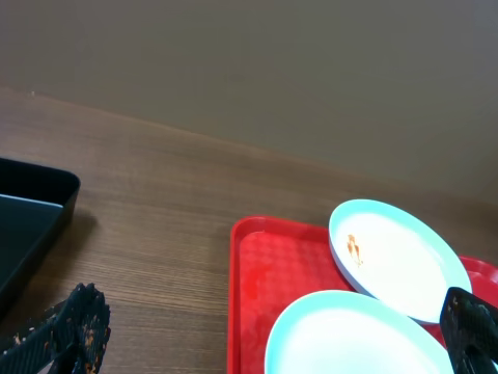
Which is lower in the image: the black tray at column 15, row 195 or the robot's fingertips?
The robot's fingertips are lower in the image.

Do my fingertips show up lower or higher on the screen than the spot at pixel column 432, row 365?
In the picture, the fingertips appear higher than the spot at pixel column 432, row 365.

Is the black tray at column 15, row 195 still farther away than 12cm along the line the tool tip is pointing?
Yes.

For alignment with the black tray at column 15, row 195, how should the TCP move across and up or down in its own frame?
To line the gripper up with the black tray at column 15, row 195 in its own frame, it should move 25.5cm to the left and 7.9cm down.

